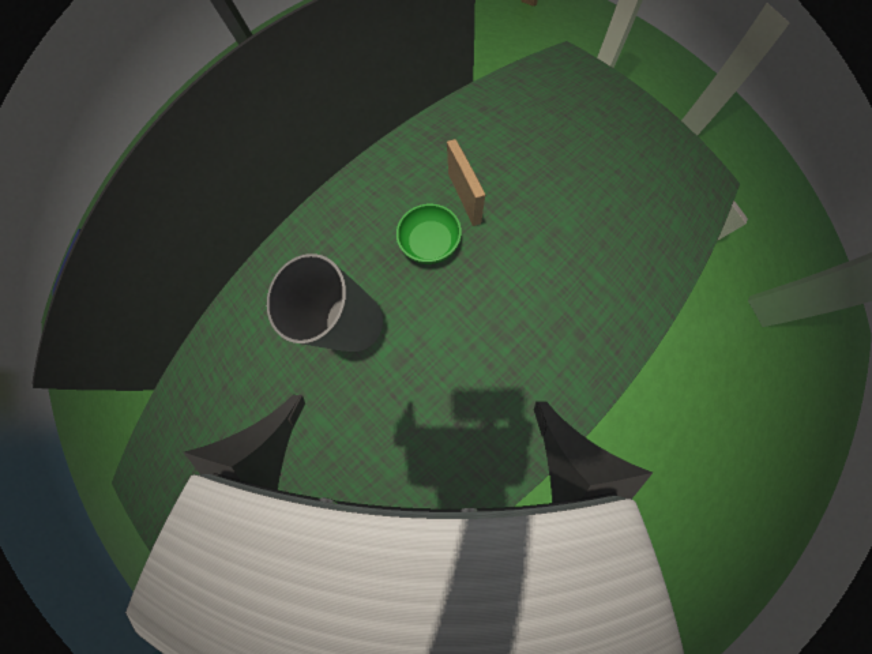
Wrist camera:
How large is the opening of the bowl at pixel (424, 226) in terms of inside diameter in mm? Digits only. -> 76
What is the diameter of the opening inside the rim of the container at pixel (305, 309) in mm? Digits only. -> 75
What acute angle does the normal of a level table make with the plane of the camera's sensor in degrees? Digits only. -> 81
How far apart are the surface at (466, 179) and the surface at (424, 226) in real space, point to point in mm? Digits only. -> 93
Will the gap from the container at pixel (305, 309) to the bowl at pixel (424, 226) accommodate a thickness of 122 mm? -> No
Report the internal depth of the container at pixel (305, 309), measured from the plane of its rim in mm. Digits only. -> 134
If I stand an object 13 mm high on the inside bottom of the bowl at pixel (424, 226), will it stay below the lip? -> Yes
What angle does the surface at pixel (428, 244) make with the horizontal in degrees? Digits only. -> 0
